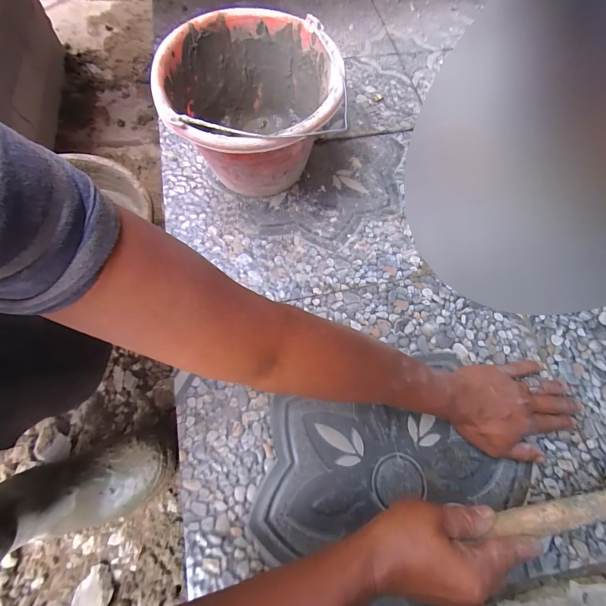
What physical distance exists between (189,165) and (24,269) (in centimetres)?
42.0

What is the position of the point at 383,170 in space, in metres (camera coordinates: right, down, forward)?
(0.139, -0.231, 0.533)

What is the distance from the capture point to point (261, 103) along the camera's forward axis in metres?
0.513

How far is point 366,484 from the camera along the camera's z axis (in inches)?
15.37

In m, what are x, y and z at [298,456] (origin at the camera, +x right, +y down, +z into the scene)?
(-0.005, 0.184, 0.395)

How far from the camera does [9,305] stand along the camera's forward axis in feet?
0.579

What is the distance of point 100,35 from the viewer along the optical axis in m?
0.820

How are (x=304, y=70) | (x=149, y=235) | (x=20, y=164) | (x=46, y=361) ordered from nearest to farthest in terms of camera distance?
(x=20, y=164), (x=149, y=235), (x=46, y=361), (x=304, y=70)

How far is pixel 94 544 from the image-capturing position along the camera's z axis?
48.3 cm

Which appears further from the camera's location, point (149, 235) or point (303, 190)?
point (303, 190)

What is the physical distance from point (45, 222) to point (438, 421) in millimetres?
441

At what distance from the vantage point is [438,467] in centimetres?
40.0

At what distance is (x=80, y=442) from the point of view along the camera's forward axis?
20.48 inches

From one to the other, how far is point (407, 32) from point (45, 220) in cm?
79.9

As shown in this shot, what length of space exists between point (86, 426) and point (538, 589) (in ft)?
2.075

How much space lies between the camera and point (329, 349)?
0.877ft

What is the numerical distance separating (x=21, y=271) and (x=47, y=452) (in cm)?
49.9

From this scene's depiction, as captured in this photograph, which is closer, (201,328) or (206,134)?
(201,328)

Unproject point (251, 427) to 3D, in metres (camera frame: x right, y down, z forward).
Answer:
(-0.064, 0.152, 0.400)

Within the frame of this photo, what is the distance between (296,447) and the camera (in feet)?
1.305

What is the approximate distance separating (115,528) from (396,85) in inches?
35.15

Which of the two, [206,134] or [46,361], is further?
[206,134]

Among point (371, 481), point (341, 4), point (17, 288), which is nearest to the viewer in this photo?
point (17, 288)
